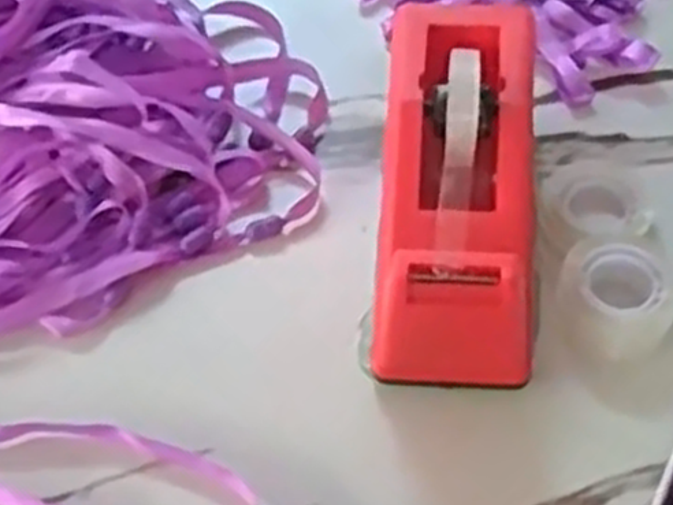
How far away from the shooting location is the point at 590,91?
503mm

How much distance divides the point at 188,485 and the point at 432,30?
0.670 feet

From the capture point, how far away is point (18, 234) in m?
0.46

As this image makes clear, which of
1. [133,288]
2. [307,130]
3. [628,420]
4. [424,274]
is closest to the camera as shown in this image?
[424,274]

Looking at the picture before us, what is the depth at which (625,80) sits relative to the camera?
50.6 centimetres

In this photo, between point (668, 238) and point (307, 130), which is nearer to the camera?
point (668, 238)

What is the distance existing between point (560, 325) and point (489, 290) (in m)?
0.07

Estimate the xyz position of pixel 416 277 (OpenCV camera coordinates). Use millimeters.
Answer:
(28, 8, 362)

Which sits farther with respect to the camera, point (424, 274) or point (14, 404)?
point (14, 404)

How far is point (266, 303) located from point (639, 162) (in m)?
0.18

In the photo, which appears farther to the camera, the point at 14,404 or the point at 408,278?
the point at 14,404

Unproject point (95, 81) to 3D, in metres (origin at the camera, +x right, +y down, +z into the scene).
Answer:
(-0.108, -0.077, 0.483)

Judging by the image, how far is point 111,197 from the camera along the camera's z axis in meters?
0.46

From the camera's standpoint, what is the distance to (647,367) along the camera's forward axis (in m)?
0.41

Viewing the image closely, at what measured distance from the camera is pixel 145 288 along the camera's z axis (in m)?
0.45

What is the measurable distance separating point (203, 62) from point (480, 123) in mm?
155

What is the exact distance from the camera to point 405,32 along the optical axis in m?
0.44

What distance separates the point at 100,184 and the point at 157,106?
1.92 inches

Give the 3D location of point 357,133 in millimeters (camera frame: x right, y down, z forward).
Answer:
(10, -56, 498)

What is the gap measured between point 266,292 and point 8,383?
11.0cm

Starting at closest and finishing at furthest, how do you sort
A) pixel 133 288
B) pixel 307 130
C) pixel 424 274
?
pixel 424 274 < pixel 133 288 < pixel 307 130

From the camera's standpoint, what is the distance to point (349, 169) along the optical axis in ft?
1.58

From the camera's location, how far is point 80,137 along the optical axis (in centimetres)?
45.9
